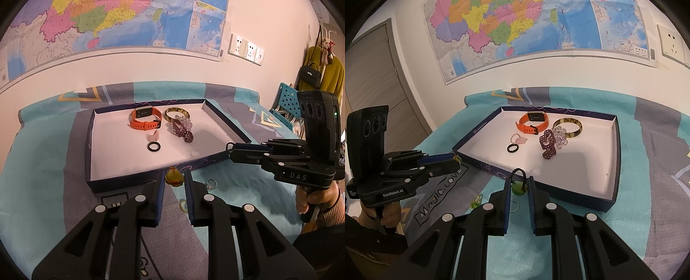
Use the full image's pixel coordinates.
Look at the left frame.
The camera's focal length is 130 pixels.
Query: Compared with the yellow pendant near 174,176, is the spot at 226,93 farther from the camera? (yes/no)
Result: Yes
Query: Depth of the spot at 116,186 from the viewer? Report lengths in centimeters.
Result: 15.8 centimeters
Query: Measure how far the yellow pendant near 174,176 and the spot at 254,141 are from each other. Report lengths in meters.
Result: 0.274 meters
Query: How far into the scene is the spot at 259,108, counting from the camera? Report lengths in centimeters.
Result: 48.6 centimeters
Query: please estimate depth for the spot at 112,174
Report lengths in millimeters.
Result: 179 millimeters
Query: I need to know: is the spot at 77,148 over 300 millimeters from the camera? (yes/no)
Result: No
